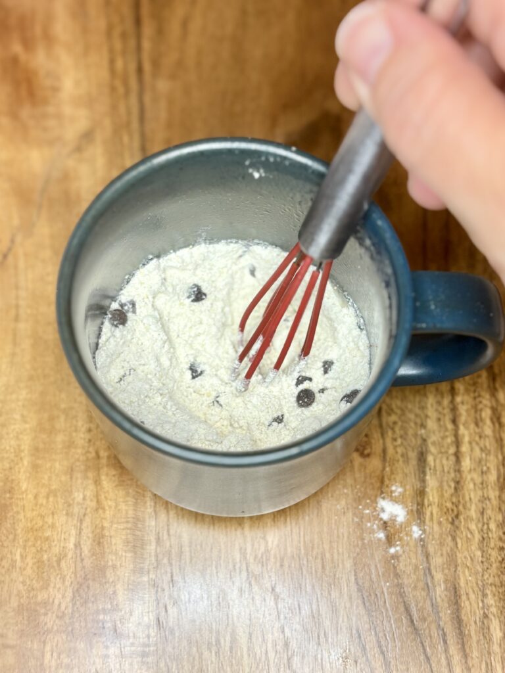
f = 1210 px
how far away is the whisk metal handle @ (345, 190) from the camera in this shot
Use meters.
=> The whisk metal handle @ (345, 190) sits about 0.295 meters away.
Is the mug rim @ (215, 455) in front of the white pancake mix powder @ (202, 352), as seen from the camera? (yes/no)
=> Yes.
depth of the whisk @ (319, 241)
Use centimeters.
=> The camera is 30.5 centimeters from the whisk @ (319, 241).
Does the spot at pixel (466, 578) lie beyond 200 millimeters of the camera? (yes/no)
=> Yes.
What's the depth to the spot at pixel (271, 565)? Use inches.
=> 13.8 inches or so.
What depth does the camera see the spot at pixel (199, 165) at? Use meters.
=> The depth is 0.330 meters.
